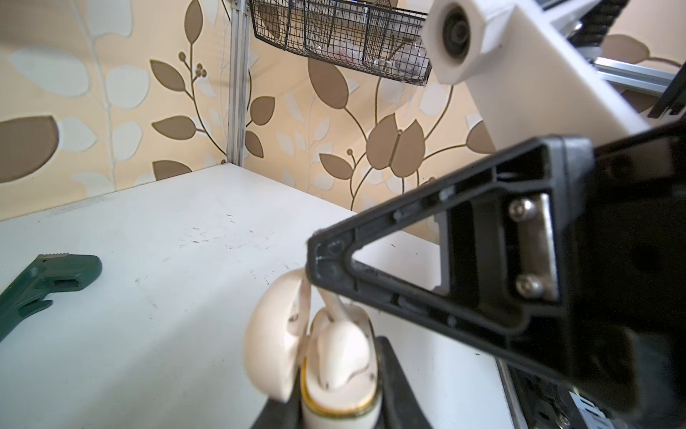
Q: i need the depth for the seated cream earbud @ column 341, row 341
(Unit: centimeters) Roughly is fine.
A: 7 centimeters, roughly.
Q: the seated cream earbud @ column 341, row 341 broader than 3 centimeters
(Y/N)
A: N
